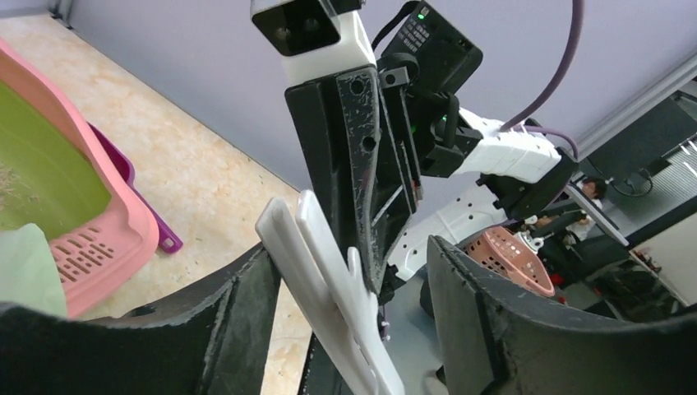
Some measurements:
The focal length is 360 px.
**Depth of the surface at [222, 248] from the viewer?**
Its depth is about 22.8 inches.

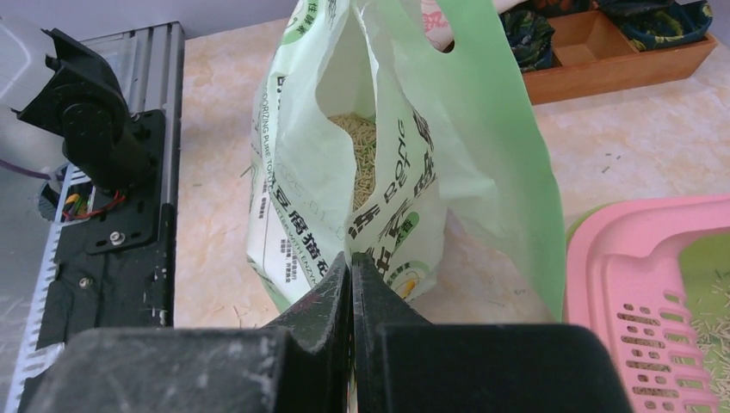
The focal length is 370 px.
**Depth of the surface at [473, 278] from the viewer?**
Its depth is about 13.4 inches.

